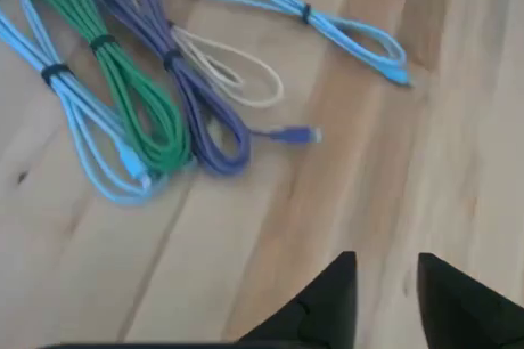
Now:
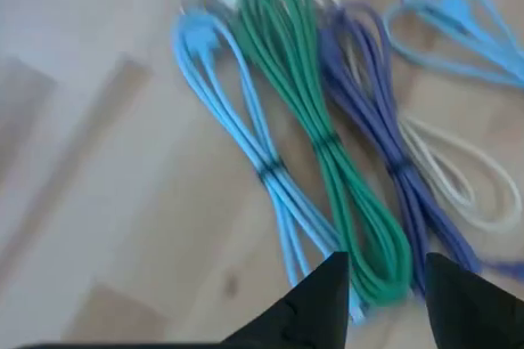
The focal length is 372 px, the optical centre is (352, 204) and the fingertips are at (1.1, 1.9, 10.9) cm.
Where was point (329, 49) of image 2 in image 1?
out of view
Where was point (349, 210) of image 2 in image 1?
[128, 96]
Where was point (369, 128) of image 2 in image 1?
[143, 33]
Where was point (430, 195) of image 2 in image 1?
[199, 80]
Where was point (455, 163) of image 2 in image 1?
[227, 64]
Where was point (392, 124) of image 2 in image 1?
[163, 30]
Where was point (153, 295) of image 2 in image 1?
out of view
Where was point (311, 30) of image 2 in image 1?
out of view
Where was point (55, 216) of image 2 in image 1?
out of view
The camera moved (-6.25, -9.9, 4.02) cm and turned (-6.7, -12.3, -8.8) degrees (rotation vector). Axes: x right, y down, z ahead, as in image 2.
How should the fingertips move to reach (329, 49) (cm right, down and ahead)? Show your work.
Same point in image 1: out of view, so can't triangulate
Depth ≈ 17.8 cm
Right of the camera = (x − centre x) × depth ÷ focal length = (329 − 352) × 17.8 ÷ 372 = -1.1 cm
Down from the camera = (y − centre y) × depth ÷ focal length = (49 − 204) × 17.8 ÷ 372 = -7.4 cm
Offset = (right, down, depth) − fingertips = (-1.1, -7.4, 17.8) − (1.1, 1.9, 10.9) = (-2.2, -9.3, 6.9) cm
Between the fingers? no
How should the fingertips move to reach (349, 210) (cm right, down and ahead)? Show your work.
Same point in image 1: (128, 96)
Lens distortion: small
Corrected for the turn = (128, 96) rotated by (6.7, 12.3, 8.8) degrees = (239, 34)
Parallax in y = 34 − 210 = -176 px
Pixels from centre = 34 − 204 = -170 px
Depth = (focal length × move down − pixels from centre × move ahead) ÷ parallax = (372 × (-9.9) − (-170) × 4.02) ÷ (-176) = (-3682.8 − (-683.4)) ÷ (-176) = -2999.4 ÷ (-176) = 17.0 cm
Right of the camera = (x − centre x) × depth ÷ focal length = (349 − 352) × 17.0 ÷ 372 = -0.1 cm
Down from the camera = (y − centre y) × depth ÷ focal length = (210 − 204) × 17.0 ÷ 372 = 0.3 cm
Offset = (right, down, depth) − fingertips = (-0.1, 0.3, 17.0) − (1.1, 1.9, 10.9) = (-1.2, -1.6, 6.1) cm
Between the fingers? no
